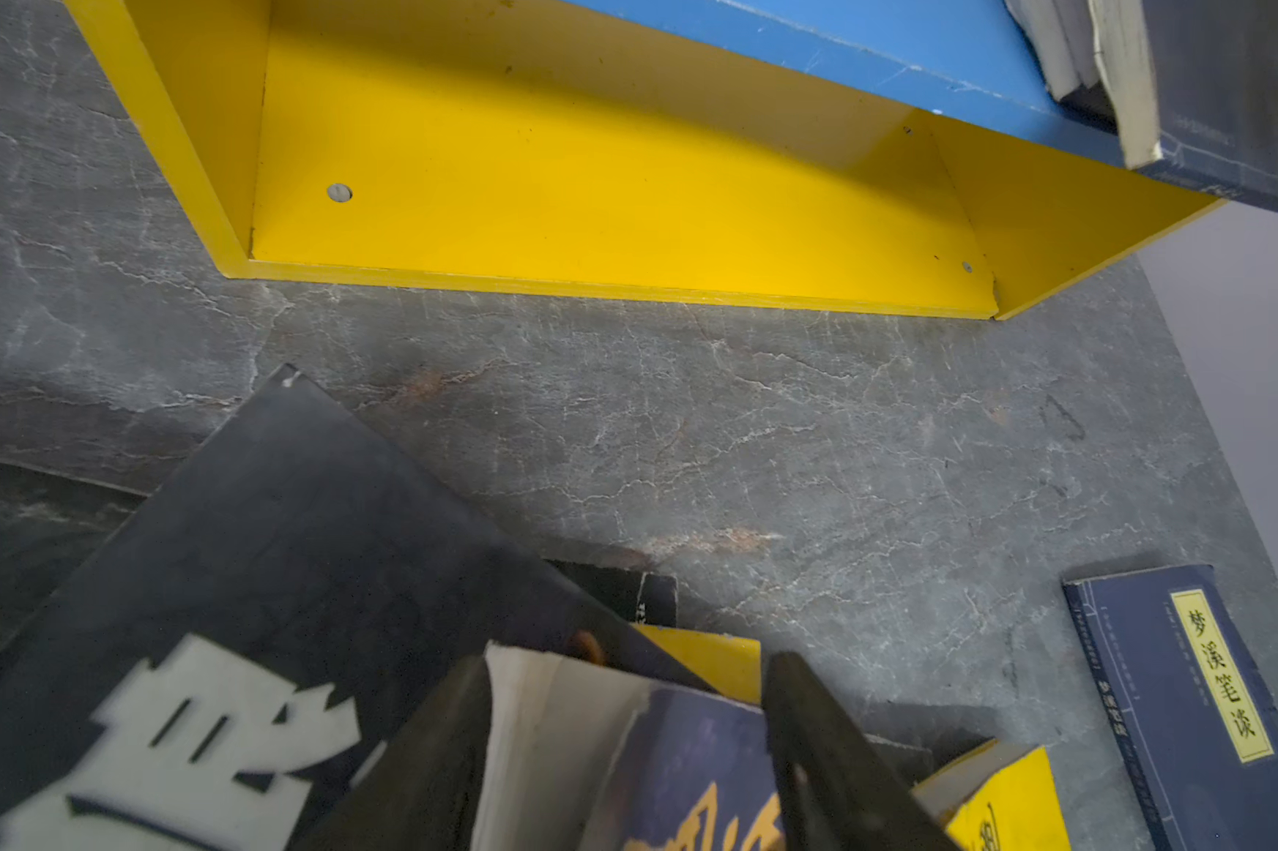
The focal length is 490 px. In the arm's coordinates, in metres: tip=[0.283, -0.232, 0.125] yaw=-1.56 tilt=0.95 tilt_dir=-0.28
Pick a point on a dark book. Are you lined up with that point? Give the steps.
Dark book: pixel (184, 709)
Spot straight below the gripper: (506, 667)
Offset right in the picture ≈ -0.078 m
Offset up in the picture ≈ -0.003 m
Picture right, in the arm's axes = (cos(yaw), sin(yaw)) = (cos(-1.56), sin(-1.56)) = (0.011, -1.000)
Picture up, in the arm's axes = (-sin(yaw), cos(yaw)) = (1.000, 0.011)
Move = offset right × picture right + offset up × picture up = -0.078 × (0.011, -1.000) + (-0.003) × (1.000, 0.011) = (-0.004, 0.078) m
Target = tip + move = (0.283, -0.232) + (-0.004, 0.078) = (0.279, -0.154) m
Length of the move = √((-0.004)² + 0.078²) = 0.078 m
Lined up (within 0.02 m)? 0.078 ≥ 0.02, so no
